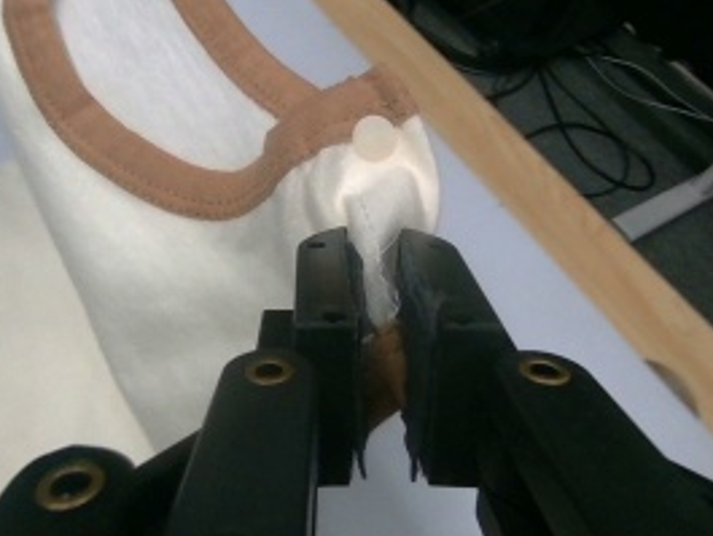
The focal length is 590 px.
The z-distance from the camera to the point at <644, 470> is 5.7 cm.
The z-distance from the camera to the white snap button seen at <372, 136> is 10.9 cm.
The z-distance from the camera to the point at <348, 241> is 10.2 cm.
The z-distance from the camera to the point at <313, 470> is 5.8 cm.
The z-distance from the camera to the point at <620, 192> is 154.9 cm.
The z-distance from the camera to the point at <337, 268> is 9.1 cm.
